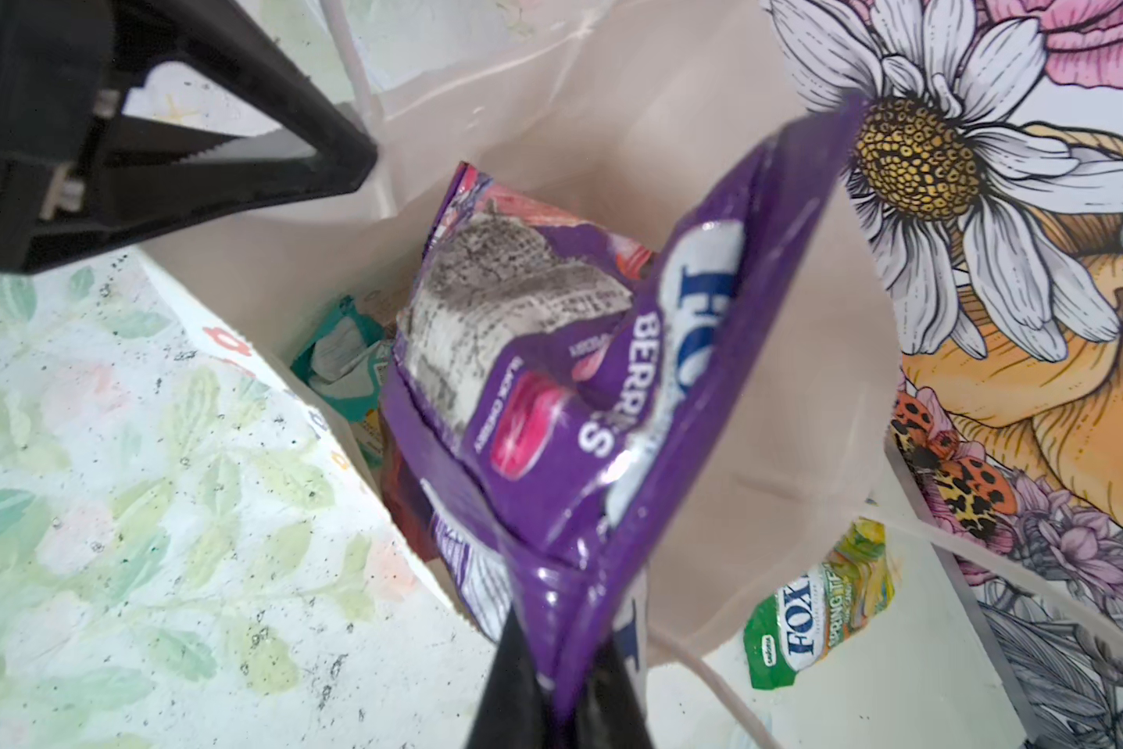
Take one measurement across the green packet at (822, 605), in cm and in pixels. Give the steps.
Actual span ≈ 13.6 cm
Edge pixels: (750, 669), (885, 551)
Span in the image = sqrt((885 - 750)^2 + (669 - 551)^2) = 179 px
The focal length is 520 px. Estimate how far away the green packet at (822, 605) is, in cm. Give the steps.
Distance = focal length * actual span / span in the image = 520 * 13.6 / 179 = 39.5 cm
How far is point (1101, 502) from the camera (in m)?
0.397
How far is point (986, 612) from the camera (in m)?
0.531
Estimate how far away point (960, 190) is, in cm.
39.0
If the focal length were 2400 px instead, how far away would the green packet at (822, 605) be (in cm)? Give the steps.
Distance = focal length * actual span / span in the image = 2400 * 13.6 / 179 = 182.3 cm
